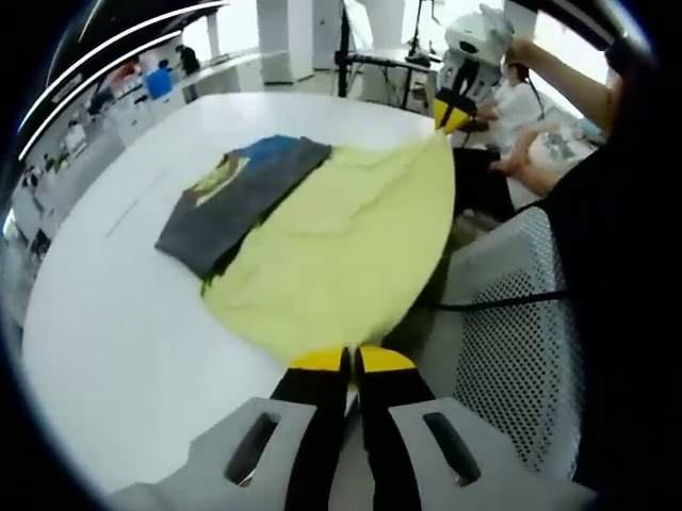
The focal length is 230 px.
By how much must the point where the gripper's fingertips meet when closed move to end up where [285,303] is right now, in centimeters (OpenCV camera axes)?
(-6.1, 0.1, 8.4)

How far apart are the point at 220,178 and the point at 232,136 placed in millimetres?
186

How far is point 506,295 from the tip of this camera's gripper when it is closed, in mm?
113

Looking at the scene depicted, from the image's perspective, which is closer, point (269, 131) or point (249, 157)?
point (249, 157)

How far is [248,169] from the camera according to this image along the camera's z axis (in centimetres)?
35.9

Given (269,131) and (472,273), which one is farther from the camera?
(269,131)

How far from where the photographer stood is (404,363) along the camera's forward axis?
9.0cm

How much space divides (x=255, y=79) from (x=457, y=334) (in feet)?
11.15

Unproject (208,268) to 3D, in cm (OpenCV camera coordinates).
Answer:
(-17.5, 2.3, 23.9)

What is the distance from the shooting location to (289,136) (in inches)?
16.68

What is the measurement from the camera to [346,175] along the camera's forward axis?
35.1cm

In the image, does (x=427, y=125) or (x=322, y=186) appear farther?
(x=427, y=125)

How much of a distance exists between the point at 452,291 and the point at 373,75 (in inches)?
95.45

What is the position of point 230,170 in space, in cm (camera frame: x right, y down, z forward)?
(-22.1, -14.6, 35.7)

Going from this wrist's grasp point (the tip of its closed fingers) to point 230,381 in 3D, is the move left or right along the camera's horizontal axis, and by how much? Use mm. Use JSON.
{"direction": "left", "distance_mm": 118}

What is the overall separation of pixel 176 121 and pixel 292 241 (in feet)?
2.88

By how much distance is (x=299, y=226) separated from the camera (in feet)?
0.91

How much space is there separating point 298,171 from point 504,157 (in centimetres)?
94.4

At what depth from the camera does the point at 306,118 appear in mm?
493

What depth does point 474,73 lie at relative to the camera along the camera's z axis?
19.9 centimetres

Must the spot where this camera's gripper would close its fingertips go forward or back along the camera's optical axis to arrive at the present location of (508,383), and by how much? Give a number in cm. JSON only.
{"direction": "back", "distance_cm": 3.1}

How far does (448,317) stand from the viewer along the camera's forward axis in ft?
0.59

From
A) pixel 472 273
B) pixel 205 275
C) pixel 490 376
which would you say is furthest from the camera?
pixel 205 275

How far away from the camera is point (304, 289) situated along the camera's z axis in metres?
0.21

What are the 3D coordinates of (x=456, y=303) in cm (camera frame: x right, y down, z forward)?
(9.1, 4.6, 17.7)

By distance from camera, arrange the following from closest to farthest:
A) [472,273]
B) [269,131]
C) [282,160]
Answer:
[472,273]
[282,160]
[269,131]

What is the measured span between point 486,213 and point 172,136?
121.9 centimetres
